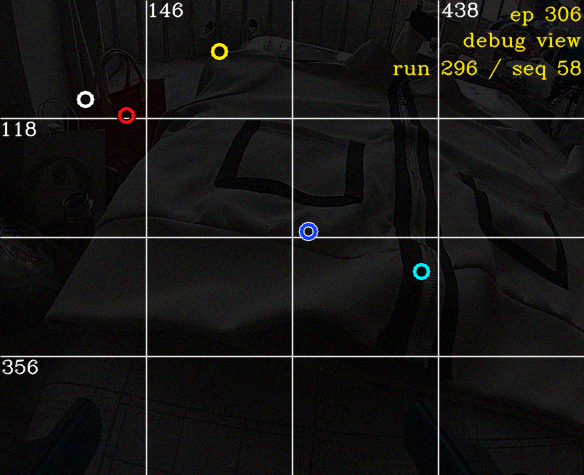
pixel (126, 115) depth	1027 mm
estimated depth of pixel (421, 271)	210 mm
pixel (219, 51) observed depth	2013 mm
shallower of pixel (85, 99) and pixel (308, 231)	pixel (308, 231)
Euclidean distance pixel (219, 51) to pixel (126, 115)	1231 mm
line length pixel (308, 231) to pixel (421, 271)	79 mm
